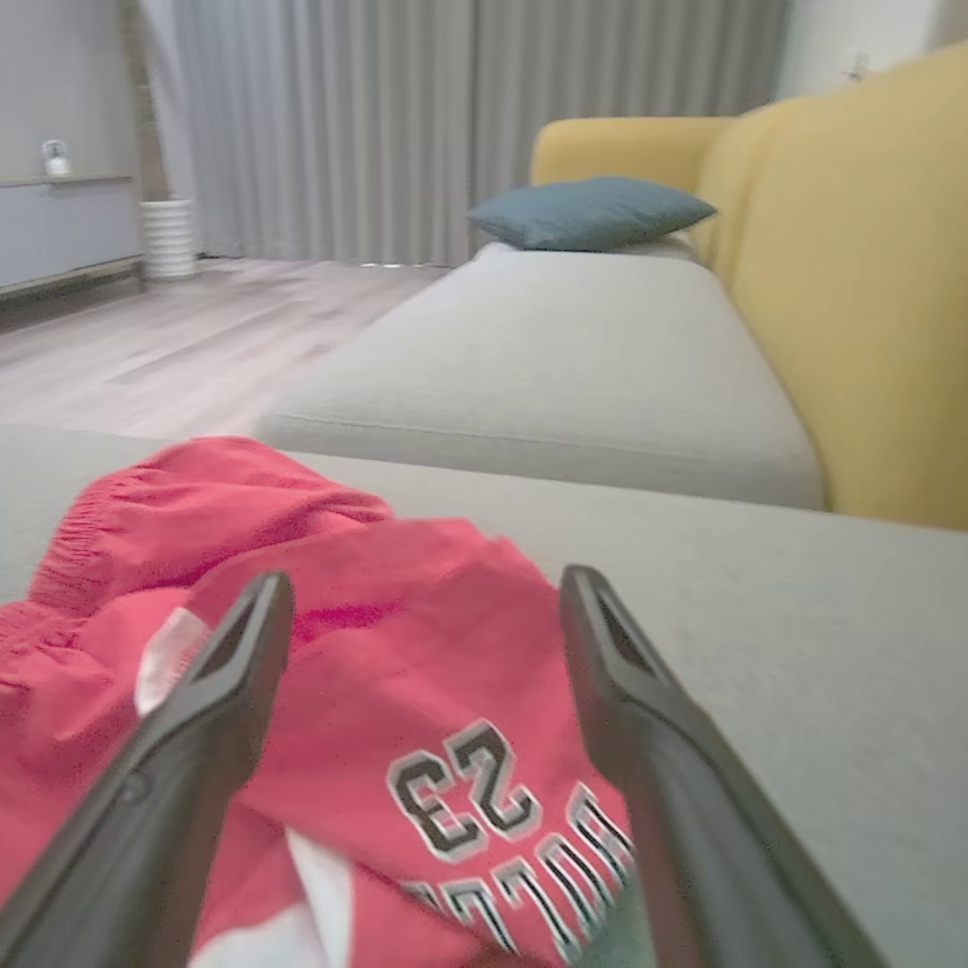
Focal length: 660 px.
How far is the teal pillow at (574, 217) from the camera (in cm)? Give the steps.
Real size ≈ 52.8 cm
Opposite edges: (483, 229), (702, 201)
Size in pixels = √((702 − 483)² + (229 − 201)²) = 221 px
Depth = focal length × real size ÷ size in pixels = 660 × 52.8 ÷ 221 = 157.7 cm
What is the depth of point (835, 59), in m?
1.99
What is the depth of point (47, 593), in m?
0.24
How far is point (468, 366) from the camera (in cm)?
69.1
